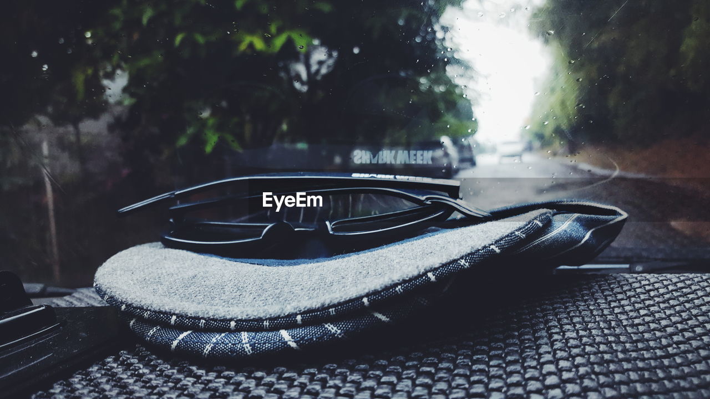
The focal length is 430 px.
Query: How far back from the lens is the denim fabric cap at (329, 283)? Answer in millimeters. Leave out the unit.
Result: 153
